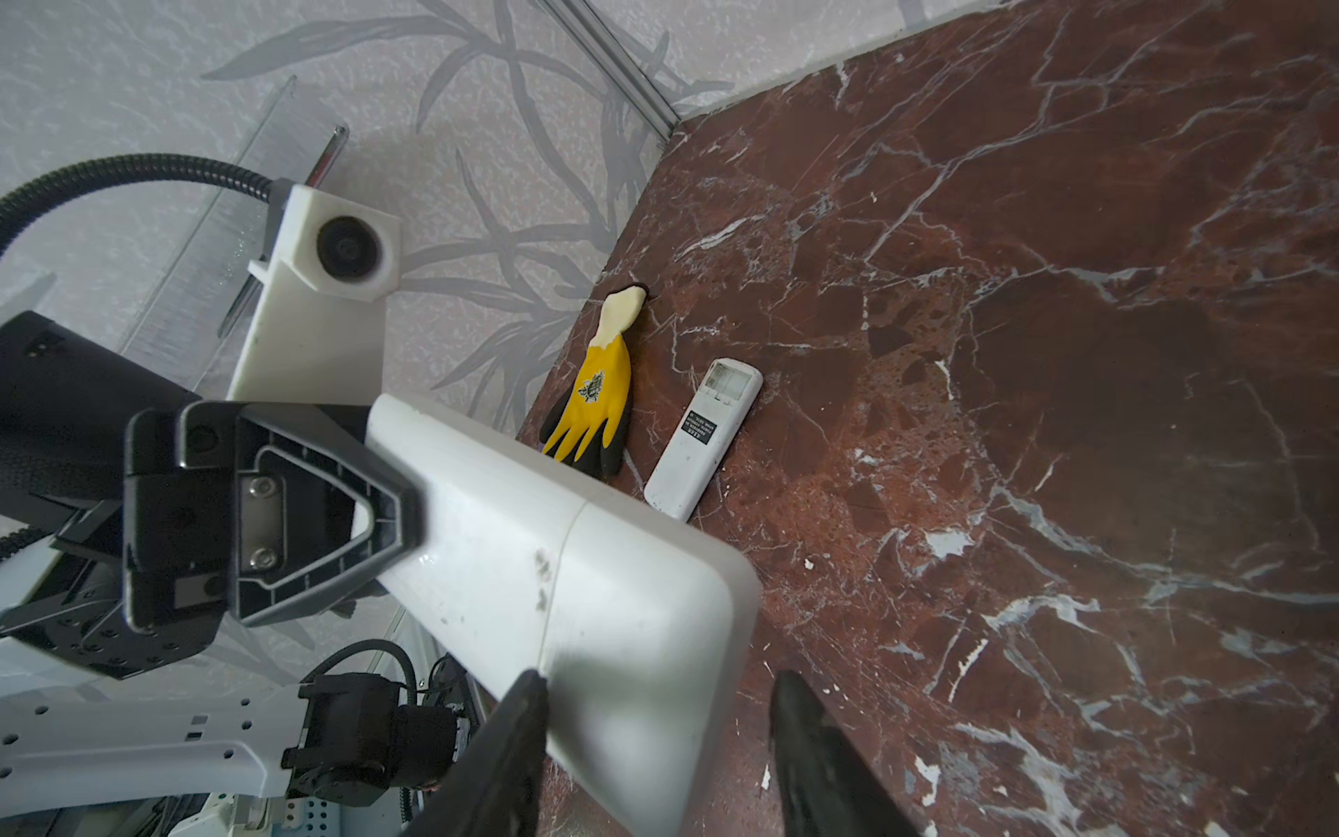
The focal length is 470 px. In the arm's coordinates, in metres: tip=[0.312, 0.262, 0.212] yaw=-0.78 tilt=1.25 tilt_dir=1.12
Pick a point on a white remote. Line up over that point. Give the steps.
White remote: pixel (732, 385)
Where the gripper would land: (646, 692)
Offset right in the image ≈ -0.079 m, ignoring height (the point only appears right of the landing spot because of the viewpoint)
Offset up in the image ≈ 0.235 m
Image right, in the arm's axes = (cos(yaw), sin(yaw)) = (cos(-0.78), sin(-0.78)) = (0.711, -0.703)
Image up, in the arm's axes = (-sin(yaw), cos(yaw)) = (0.703, 0.711)
Move = offset right × image right + offset up × image up = -0.079 × (0.711, -0.703) + 0.235 × (0.703, 0.711) = (0.109, 0.223) m
New position = tip + move = (0.312, 0.262) + (0.109, 0.223) = (0.421, 0.485) m
Length of the move = √(0.109² + 0.223²) = 0.248 m
Lined up before the move (within 0.02 m)? 0.248 ≥ 0.02, so no
